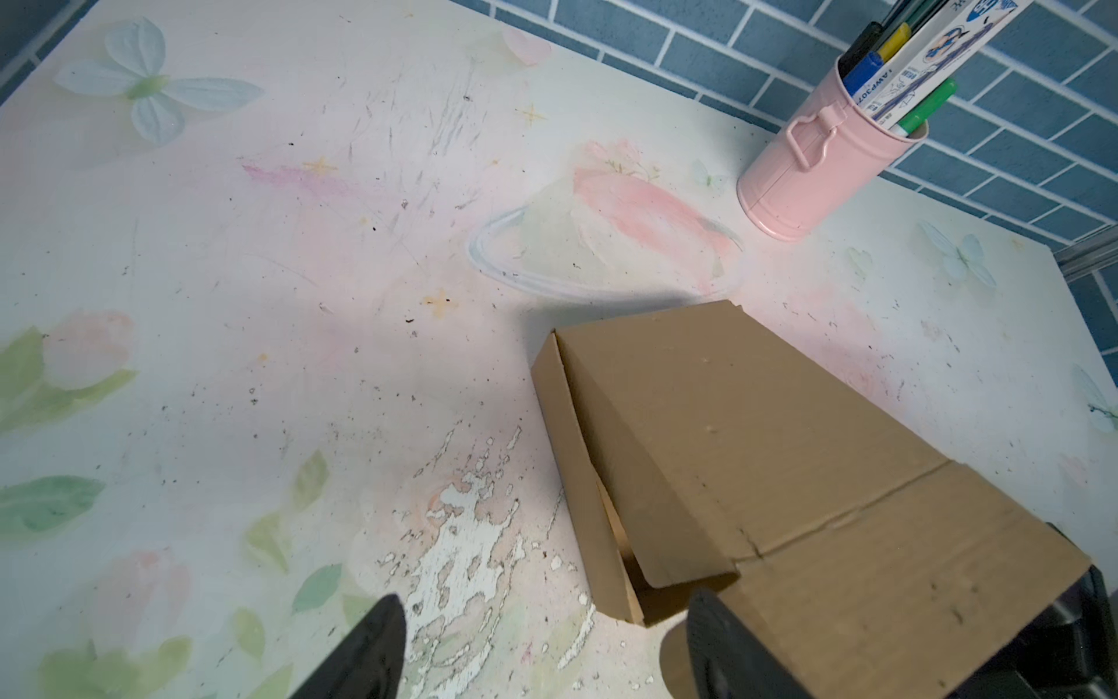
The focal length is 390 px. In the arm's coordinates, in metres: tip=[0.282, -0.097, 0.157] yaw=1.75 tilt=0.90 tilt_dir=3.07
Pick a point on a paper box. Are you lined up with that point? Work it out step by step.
Paper box: at (743, 482)
Where the gripper would land if lowered vertically: (462, 580)
Offset right in the picture ≈ 0.108 m
Offset up in the picture ≈ 0.038 m
Picture right, in the arm's axes = (cos(yaw), sin(yaw)) = (cos(1.75), sin(1.75)) = (-0.178, 0.984)
Picture up, in the arm's axes = (-sin(yaw), cos(yaw)) = (-0.984, -0.178)
Move = offset right · picture right + offset up · picture up = 0.108 · (-0.178, 0.984) + 0.038 · (-0.984, -0.178) = (-0.057, 0.100) m
Target = tip + move = (0.282, -0.097) + (-0.057, 0.100) = (0.225, 0.003) m
Length of the move = √((-0.057)² + 0.100²) = 0.115 m
Lined up (within 0.02 m)? 0.115 ≥ 0.02, so no
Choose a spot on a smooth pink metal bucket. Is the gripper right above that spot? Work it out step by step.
Smooth pink metal bucket: at (832, 149)
Where the gripper would land if lowered vertically: (462, 580)
Offset right in the picture ≈ 0.280 m
Offset up in the picture ≈ 0.311 m
Picture right, in the arm's axes = (cos(yaw), sin(yaw)) = (cos(1.75), sin(1.75)) = (-0.178, 0.984)
Picture up, in the arm's axes = (-sin(yaw), cos(yaw)) = (-0.984, -0.178)
Move = offset right · picture right + offset up · picture up = 0.280 · (-0.178, 0.984) + 0.311 · (-0.984, -0.178) = (-0.356, 0.220) m
Target = tip + move = (0.282, -0.097) + (-0.356, 0.220) = (-0.074, 0.123) m
Length of the move = √((-0.356)² + 0.220²) = 0.418 m
Lined up (within 0.02 m)? 0.418 ≥ 0.02, so no
